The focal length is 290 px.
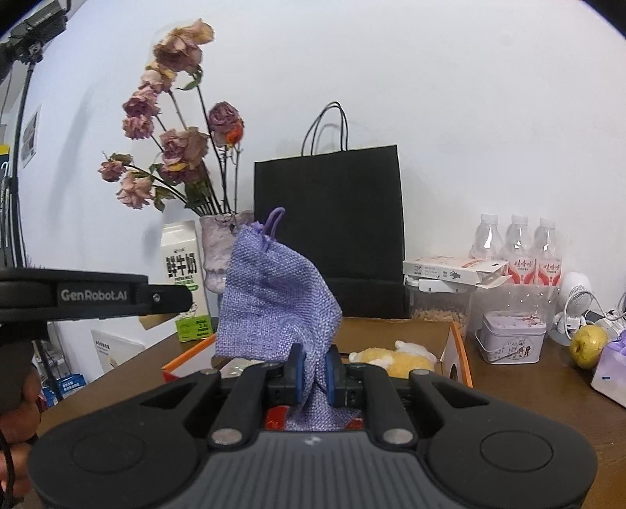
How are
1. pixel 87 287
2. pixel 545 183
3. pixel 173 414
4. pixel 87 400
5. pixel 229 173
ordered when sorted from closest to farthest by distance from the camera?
pixel 173 414
pixel 87 287
pixel 87 400
pixel 545 183
pixel 229 173

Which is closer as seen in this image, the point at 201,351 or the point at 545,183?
the point at 201,351

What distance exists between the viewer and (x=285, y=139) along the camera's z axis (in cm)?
54.3

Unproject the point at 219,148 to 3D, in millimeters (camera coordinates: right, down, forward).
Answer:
(-158, -221, 431)

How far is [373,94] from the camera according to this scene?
463mm

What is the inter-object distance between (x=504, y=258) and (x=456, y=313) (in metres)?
0.141

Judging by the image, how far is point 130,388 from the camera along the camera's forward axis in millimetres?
366

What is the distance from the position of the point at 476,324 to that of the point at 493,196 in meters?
0.233

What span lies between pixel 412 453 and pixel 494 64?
640 mm

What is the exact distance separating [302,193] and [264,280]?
0.320 metres

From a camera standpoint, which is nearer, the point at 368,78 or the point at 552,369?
the point at 552,369

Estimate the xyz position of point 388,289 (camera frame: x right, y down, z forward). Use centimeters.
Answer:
(11.2, 1.2, 42.9)

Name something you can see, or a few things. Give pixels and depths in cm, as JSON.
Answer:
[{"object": "cardboard box", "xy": [395, 327], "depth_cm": 41.7}]

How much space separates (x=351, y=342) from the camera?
0.448 meters

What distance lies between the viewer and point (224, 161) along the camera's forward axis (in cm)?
43.9

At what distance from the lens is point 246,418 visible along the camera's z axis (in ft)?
0.207

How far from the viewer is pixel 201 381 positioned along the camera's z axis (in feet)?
0.266

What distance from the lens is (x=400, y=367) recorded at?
0.310 metres
